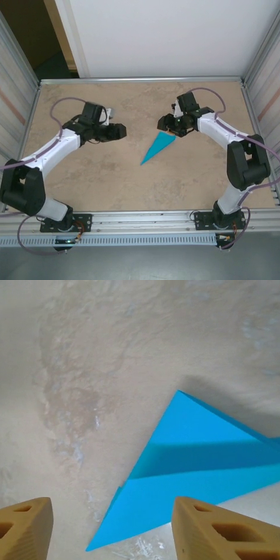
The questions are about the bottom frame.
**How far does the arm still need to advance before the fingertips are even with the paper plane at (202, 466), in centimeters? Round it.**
It's 6 cm.

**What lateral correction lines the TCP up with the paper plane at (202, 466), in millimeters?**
Maybe 59 mm right.

